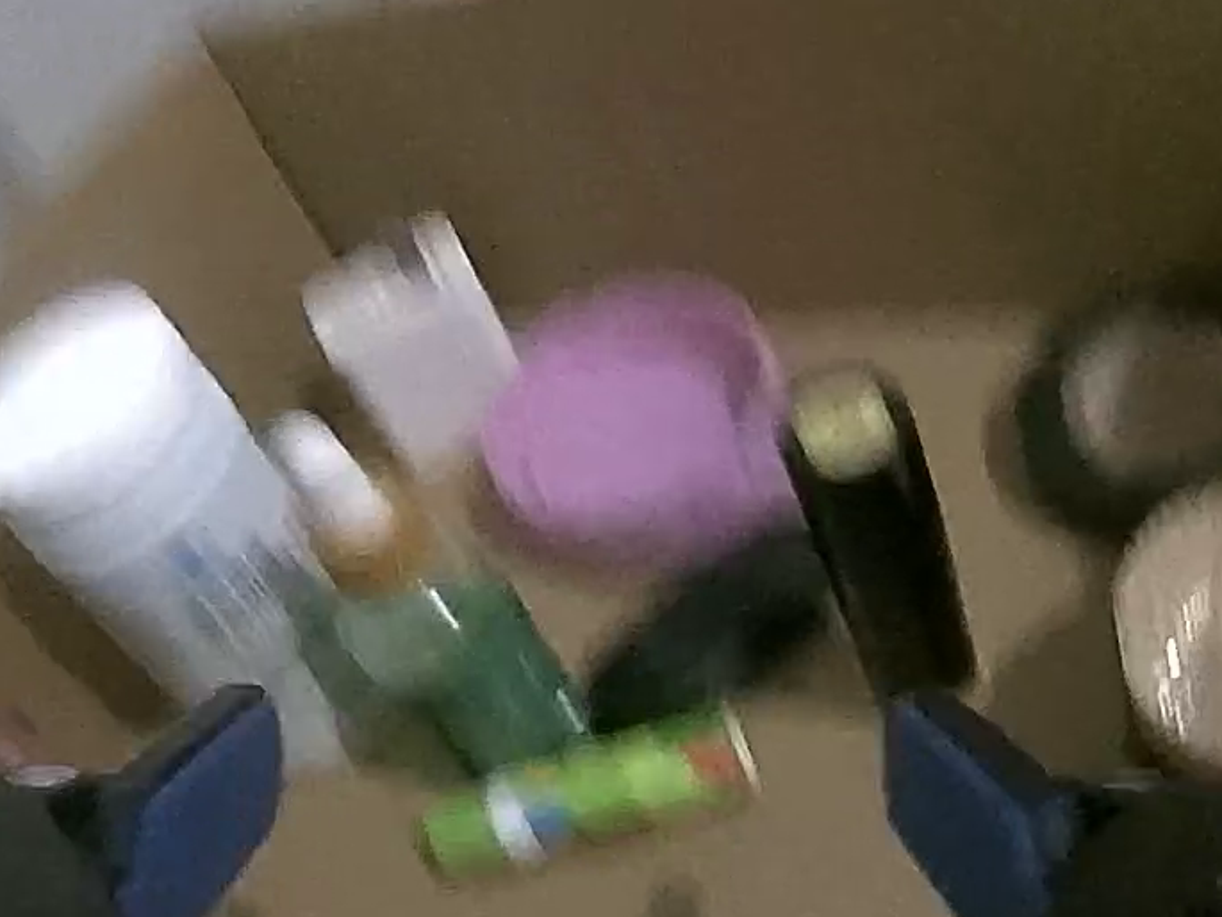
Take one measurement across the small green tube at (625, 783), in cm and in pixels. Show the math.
Physical span ≈ 7.1 cm
Endpoints: (422, 852), (748, 743)
Span in pixels = √((748 - 422)² + (852 - 743)²) = 344 px
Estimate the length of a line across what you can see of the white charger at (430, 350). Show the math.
Physical span ≈ 4.5 cm
Endpoints: (352, 395), (496, 313)
Span in pixels = √((496 - 352)² + (395 - 313)²) = 166 px
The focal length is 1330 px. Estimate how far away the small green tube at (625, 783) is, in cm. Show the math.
Distance = focal length × physical span / span in pixels = 1330 × 7.1 / 344 = 27.5 cm
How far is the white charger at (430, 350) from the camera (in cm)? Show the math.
Distance = focal length × physical span / span in pixels = 1330 × 4.5 / 166 = 36.1 cm
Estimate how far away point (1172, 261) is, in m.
0.28
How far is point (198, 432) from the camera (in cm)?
25.1
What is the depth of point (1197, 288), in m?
0.28
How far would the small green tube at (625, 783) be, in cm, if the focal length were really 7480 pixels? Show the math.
Distance = focal length × physical span / span in pixels = 7480 × 7.1 / 344 = 154.4 cm
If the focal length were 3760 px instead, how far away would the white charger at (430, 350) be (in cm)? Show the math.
Distance = focal length × physical span / span in pixels = 3760 × 4.5 / 166 = 101.9 cm
